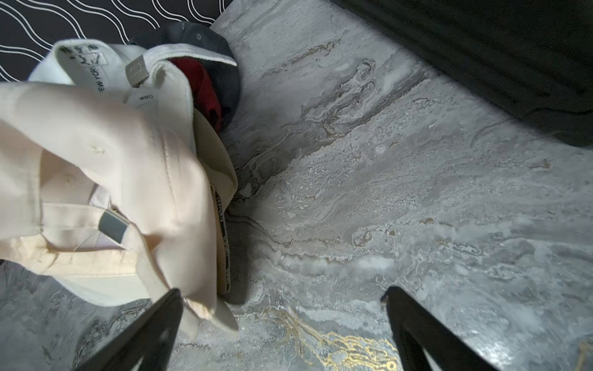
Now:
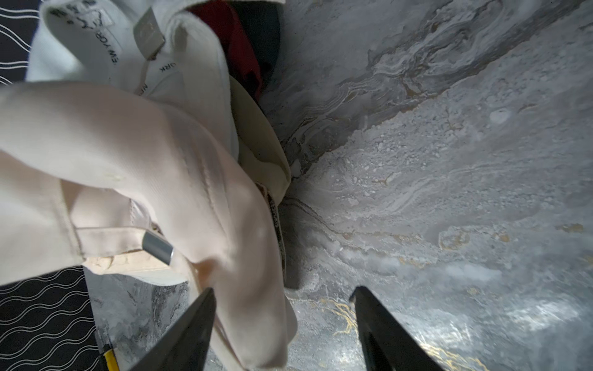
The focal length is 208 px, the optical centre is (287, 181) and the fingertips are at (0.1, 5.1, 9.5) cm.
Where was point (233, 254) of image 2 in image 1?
[179, 222]
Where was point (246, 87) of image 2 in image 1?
[208, 119]
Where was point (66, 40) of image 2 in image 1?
[66, 68]
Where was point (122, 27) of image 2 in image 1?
[114, 66]
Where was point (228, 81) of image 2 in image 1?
[191, 107]
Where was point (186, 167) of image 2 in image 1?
[153, 142]
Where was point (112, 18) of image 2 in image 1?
[107, 60]
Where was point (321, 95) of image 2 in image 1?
[269, 134]
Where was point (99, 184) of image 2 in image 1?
[78, 160]
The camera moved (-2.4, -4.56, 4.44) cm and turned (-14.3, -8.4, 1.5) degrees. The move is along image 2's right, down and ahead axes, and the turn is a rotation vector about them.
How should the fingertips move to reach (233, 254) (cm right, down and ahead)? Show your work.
In image 1: (179, 222)
Lens distortion: small
Without the rotation = (179, 222) rotated by (14.3, 8.4, -1.5) degrees = (217, 171)
Parallax in y = 171 - 254 = -83 px
Pixels from centre = 171 - 181 = -10 px
Depth = (focal length × move down - pixels from centre × move ahead) / parallax = (208 × (-4.56) - (-10) × 4.44) / (-83) = (-948.48 - (-44.4)) / (-83) = -904.08 / (-83) = 10.9 cm
Right of the camera ≈ -2.9 cm
Down from the camera ≈ 3.6 cm
Offset = (right, down, depth) - fingertips = (-2.9, 3.6, 10.9) - (0.1, 5.1, 9.5) = (-3.0, -1.5, 1.4) cm
Would closing now pinch that exact spot? no
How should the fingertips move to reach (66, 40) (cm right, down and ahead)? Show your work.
In image 1: (66, 68)
Lens distortion: small, but non-square pixels can throw off triangulation
Depth ≈ 13.8 cm
Right of the camera ≈ -14.8 cm
Down from the camera ≈ -8.8 cm
Offset = (right, down, depth) - fingertips = (-14.8, -8.8, 13.8) - (0.1, 5.1, 9.5) = (-14.9, -13.9, 4.3) cm
Would closing now pinch that exact spot? no
